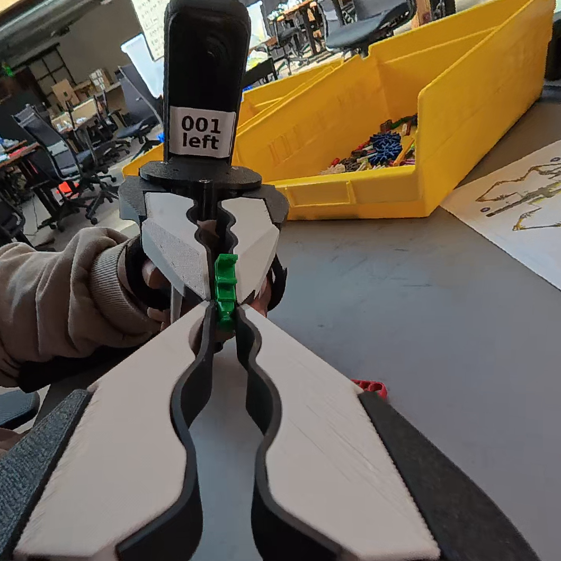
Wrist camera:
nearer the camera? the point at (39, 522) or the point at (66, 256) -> the point at (39, 522)
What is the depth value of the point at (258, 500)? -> 6.9 cm
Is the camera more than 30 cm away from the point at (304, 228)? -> yes
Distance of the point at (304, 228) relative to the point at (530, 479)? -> 34.6 cm
